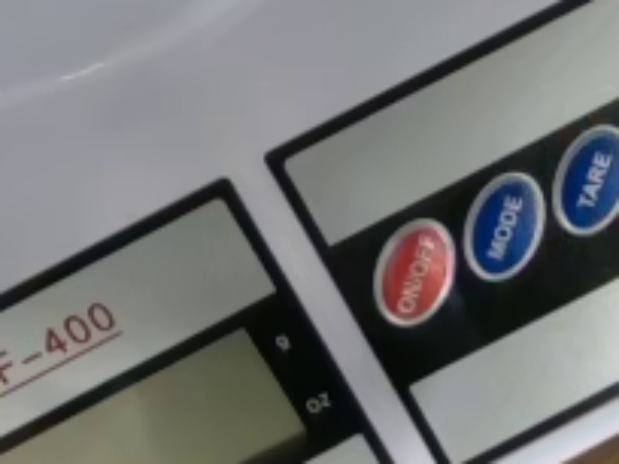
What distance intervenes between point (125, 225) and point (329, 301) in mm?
29

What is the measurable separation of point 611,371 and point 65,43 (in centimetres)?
8.6

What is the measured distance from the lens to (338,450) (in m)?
0.146

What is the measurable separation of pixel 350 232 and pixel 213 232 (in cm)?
1.9

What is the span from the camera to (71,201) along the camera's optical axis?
140mm

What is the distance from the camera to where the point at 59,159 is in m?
0.139

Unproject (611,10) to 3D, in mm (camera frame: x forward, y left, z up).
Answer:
(133, -41, 30)

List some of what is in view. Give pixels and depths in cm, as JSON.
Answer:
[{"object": "white scale", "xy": [553, 232], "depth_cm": 13.9}]

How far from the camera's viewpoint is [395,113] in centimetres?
13.7

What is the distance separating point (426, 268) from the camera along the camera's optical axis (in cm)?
14.1

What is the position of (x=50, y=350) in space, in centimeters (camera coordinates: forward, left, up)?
(14.3, 3.5, -1.7)

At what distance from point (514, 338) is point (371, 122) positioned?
3.7 cm

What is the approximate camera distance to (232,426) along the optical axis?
5.72 inches

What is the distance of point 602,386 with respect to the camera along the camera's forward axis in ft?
0.470

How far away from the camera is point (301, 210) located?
0.139 meters
